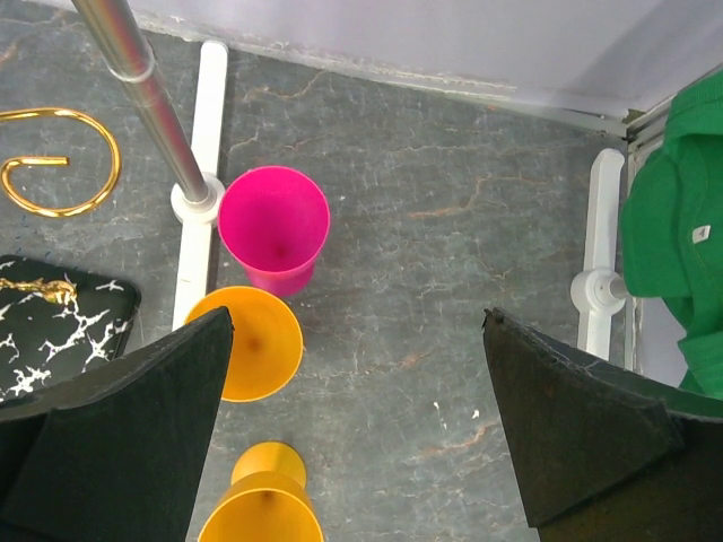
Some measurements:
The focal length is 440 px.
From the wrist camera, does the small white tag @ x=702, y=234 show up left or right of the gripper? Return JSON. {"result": "right"}
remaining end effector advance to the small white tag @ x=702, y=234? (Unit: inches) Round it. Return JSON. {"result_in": 6}
